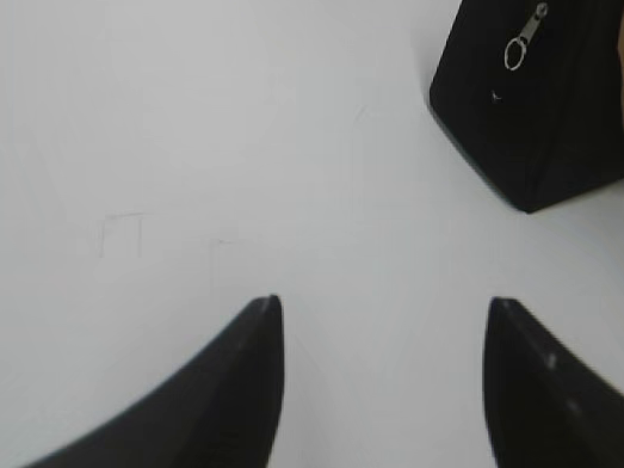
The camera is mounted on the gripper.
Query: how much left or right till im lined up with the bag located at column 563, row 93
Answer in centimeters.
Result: 11.5cm right
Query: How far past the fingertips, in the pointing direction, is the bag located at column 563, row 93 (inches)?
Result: 10.6in
